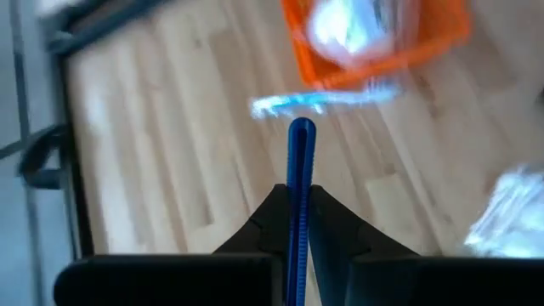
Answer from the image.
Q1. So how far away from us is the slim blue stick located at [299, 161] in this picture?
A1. Approximately 10.4 cm.

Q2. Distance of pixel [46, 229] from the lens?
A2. Approximately 38.5 cm.

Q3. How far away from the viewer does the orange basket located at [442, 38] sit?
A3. Approximately 25.3 cm.

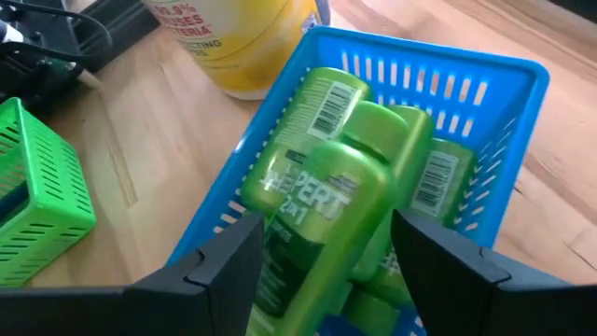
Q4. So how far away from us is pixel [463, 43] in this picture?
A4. Approximately 19.4 cm.

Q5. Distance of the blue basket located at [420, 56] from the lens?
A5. Approximately 13.8 cm.

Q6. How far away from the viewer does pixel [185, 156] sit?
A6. Approximately 22.7 cm.

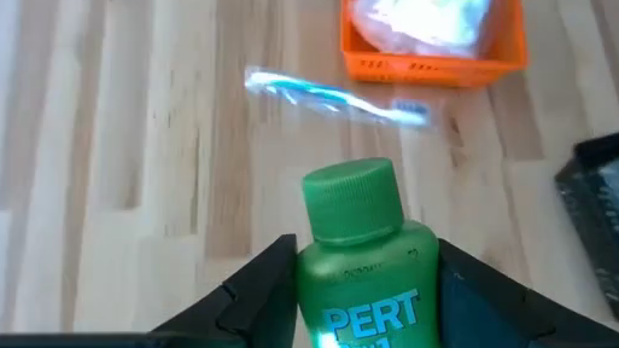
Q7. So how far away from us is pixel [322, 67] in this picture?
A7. Approximately 36.7 cm.

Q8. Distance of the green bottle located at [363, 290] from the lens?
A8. Approximately 8.7 cm.

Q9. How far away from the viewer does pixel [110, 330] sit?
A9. Approximately 29.3 cm.

